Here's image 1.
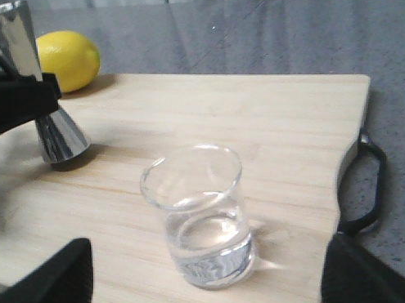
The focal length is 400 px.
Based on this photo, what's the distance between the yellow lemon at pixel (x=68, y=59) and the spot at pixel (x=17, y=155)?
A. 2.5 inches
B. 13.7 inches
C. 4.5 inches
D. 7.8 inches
C. 4.5 inches
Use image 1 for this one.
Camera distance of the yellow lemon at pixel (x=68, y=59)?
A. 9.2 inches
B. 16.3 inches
B. 16.3 inches
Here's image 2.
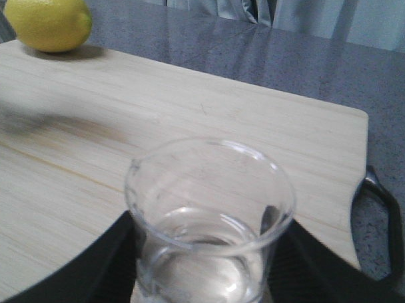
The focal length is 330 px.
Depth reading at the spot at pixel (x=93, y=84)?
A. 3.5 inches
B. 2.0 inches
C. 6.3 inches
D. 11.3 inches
D. 11.3 inches
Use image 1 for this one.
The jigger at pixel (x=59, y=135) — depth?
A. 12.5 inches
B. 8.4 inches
A. 12.5 inches
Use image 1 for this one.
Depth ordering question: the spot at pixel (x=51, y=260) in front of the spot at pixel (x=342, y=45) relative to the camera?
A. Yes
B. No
A. Yes
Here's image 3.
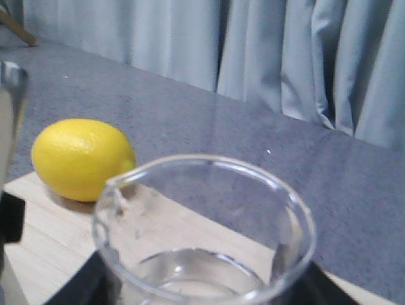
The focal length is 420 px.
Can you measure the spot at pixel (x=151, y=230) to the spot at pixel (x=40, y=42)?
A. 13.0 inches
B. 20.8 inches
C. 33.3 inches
C. 33.3 inches
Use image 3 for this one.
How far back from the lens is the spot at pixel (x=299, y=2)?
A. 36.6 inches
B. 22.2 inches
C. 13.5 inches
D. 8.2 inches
B. 22.2 inches
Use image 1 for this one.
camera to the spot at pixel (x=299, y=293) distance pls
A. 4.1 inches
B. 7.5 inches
B. 7.5 inches
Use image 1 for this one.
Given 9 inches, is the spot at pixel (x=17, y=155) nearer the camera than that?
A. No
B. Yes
A. No
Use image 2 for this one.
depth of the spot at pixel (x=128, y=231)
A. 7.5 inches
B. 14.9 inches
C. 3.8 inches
C. 3.8 inches
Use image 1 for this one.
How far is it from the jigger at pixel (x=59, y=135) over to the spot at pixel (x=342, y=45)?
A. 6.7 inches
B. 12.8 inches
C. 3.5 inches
B. 12.8 inches
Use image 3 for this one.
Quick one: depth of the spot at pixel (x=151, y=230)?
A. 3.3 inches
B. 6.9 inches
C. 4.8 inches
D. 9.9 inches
C. 4.8 inches
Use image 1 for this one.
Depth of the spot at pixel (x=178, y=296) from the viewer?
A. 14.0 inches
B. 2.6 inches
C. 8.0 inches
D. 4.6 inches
C. 8.0 inches
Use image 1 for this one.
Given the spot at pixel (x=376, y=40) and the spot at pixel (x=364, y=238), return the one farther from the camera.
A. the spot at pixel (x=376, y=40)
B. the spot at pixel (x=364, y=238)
A. the spot at pixel (x=376, y=40)
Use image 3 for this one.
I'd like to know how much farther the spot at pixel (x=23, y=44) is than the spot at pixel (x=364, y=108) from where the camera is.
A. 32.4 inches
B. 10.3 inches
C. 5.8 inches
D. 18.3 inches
B. 10.3 inches
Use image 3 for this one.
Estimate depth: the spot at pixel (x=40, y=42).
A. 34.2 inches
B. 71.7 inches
A. 34.2 inches
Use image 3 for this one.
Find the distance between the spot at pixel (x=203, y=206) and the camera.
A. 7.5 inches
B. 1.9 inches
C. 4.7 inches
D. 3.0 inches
C. 4.7 inches
